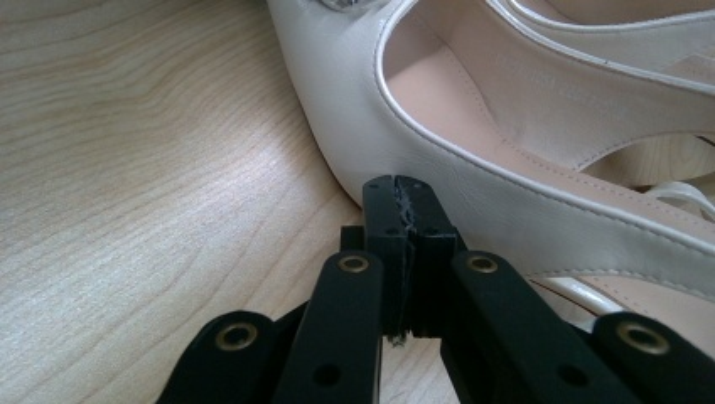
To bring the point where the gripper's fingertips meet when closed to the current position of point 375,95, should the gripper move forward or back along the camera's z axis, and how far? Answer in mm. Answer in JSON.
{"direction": "back", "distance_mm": 18}

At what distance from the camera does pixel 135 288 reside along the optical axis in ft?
0.31

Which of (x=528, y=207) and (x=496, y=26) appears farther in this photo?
(x=496, y=26)

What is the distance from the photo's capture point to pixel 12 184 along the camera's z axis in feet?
0.30

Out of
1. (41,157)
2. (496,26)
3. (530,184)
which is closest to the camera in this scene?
(530,184)

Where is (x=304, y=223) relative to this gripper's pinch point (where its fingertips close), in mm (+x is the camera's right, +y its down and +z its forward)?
(-27, 5, 6)

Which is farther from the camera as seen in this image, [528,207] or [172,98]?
[172,98]

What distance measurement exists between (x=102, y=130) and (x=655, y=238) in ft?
0.44

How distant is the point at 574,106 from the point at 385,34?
69mm

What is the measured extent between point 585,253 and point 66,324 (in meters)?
0.12

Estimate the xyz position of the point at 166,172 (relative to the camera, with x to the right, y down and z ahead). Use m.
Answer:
(-0.056, -0.009, 0.106)

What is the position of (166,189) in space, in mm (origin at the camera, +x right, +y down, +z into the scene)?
(-55, -4, 105)

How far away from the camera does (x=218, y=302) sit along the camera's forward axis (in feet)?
0.33

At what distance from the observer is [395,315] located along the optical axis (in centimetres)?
7.9

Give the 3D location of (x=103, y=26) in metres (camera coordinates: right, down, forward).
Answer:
(-0.079, -0.055, 0.113)

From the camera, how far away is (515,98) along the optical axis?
5.18 inches

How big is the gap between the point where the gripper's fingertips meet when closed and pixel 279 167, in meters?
0.04

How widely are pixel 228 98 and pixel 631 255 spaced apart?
11.6cm

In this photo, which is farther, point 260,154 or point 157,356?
point 260,154

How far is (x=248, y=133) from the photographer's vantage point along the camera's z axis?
12.0cm

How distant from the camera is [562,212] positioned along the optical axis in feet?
0.23

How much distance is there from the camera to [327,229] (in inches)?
4.71

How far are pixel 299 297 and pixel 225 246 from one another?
0.03m

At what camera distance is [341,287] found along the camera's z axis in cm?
6.5

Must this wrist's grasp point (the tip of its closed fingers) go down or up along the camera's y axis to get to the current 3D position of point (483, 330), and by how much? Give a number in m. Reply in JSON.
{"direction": "down", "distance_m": 0.019}

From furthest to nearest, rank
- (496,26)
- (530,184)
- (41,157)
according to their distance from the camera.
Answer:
(496,26)
(41,157)
(530,184)

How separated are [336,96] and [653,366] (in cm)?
9.1
